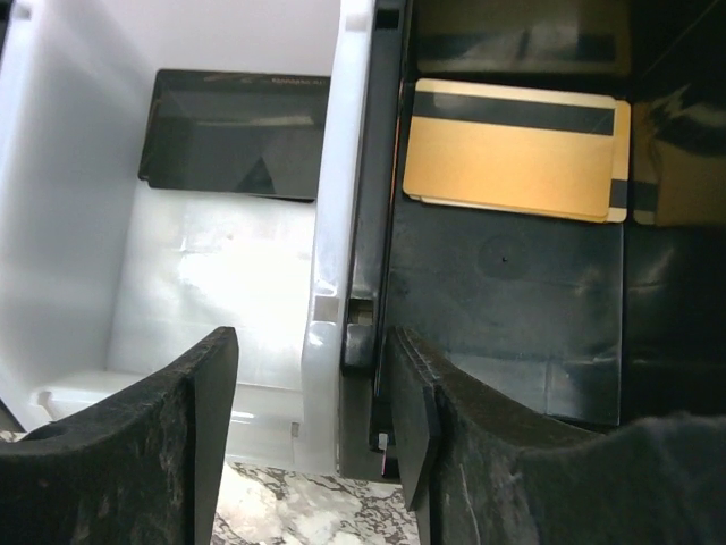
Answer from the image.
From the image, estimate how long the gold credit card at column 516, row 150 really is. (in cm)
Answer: around 9.2 cm
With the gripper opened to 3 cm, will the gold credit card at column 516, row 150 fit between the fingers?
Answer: no
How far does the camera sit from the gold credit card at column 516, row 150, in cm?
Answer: around 20.8 cm
